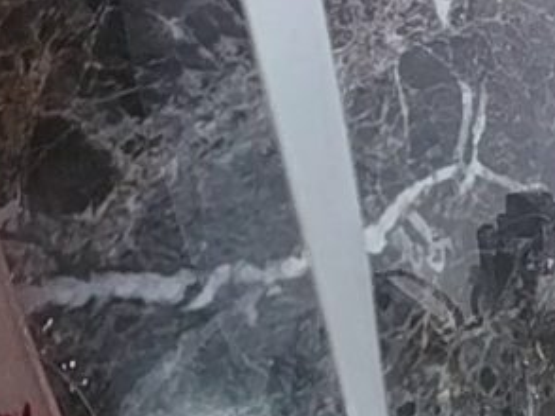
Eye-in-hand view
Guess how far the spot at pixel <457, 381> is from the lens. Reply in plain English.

Close to 17.6cm.

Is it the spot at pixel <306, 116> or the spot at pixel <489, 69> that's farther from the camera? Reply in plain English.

The spot at pixel <489, 69> is the farther one.

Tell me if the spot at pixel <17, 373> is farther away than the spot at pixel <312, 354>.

no

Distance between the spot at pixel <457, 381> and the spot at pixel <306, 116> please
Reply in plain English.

9.0cm

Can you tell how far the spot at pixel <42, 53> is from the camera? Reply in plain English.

I'd say 10.3cm.

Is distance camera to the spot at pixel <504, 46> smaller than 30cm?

yes

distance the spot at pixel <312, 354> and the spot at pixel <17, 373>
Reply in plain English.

I get 7.5cm.

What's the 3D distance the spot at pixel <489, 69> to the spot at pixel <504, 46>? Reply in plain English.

Estimated: 1.3cm.

